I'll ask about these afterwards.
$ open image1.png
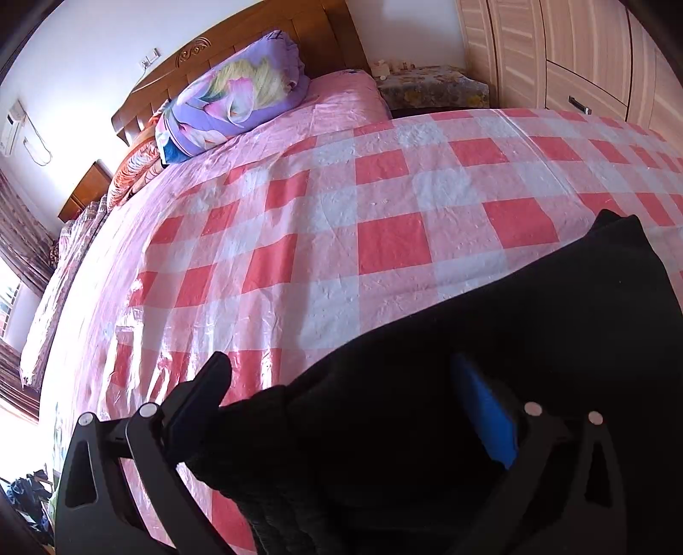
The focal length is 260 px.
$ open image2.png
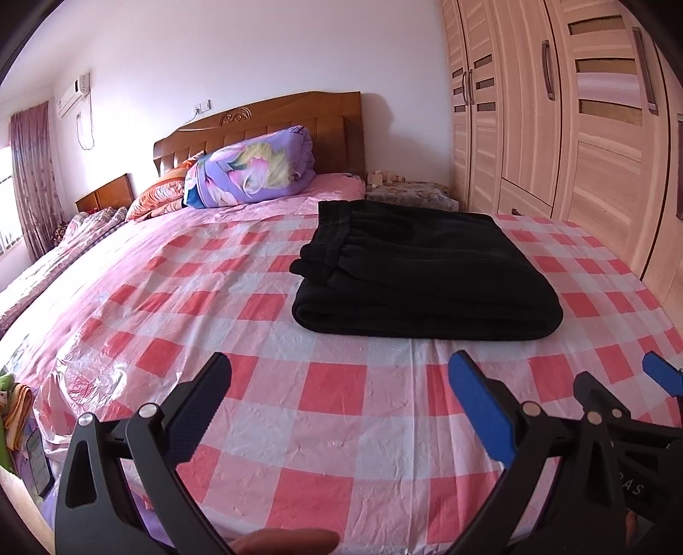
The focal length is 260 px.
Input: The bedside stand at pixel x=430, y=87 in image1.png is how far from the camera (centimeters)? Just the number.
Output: 92.0
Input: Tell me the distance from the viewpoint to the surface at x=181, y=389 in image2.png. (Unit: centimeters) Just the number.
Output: 7.1
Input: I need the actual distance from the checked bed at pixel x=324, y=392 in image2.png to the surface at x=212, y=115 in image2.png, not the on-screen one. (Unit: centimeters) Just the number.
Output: 213.1
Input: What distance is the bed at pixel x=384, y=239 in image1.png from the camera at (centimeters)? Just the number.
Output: 20.8
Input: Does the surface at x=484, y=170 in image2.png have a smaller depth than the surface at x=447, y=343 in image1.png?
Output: no
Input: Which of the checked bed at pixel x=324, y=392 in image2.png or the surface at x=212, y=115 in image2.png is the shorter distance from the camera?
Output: checked bed at pixel x=324, y=392 in image2.png
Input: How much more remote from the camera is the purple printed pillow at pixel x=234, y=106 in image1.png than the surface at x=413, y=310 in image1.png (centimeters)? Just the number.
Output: 57.4
